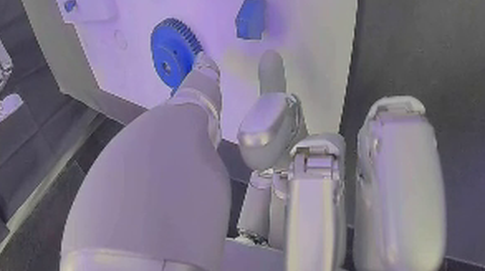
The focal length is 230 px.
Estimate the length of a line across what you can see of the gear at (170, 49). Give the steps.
True size ≈ 4.9 cm
Edge pixels: (155, 71), (188, 27)
Size in the image = √((188 − 155)² + (71 − 27)²) = 55 px
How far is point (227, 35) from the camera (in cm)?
16.6
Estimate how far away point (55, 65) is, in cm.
50.0
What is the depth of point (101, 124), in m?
1.147
